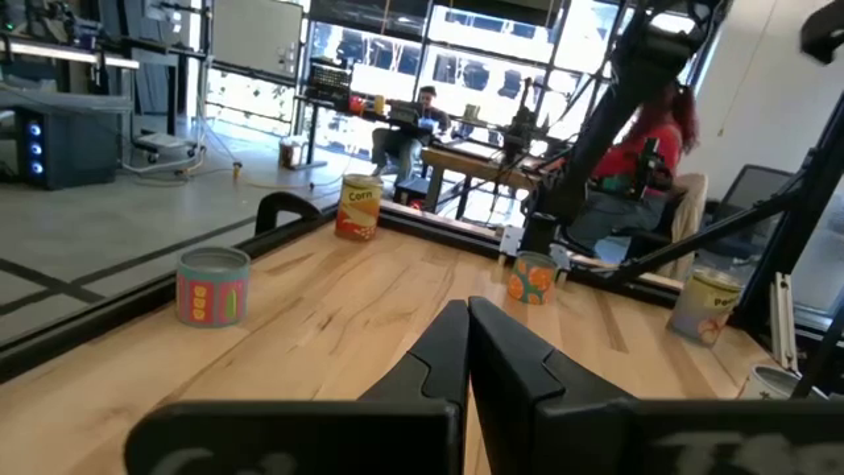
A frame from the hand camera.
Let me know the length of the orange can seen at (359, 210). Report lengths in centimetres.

approximately 10.2 cm

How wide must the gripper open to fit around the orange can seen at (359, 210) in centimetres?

approximately 6.4 cm

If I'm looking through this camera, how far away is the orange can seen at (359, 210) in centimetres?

approximately 67.0 cm

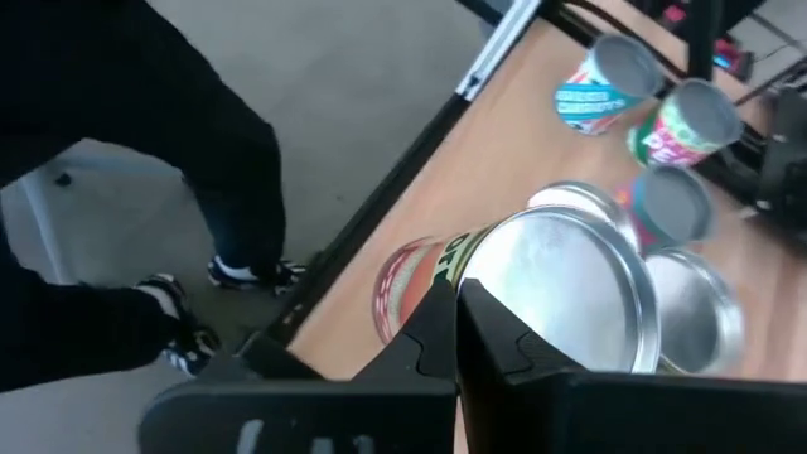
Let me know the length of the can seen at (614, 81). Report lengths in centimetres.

approximately 8.8 cm

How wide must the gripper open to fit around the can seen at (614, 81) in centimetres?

approximately 5.6 cm

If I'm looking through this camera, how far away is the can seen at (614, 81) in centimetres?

approximately 32.9 cm

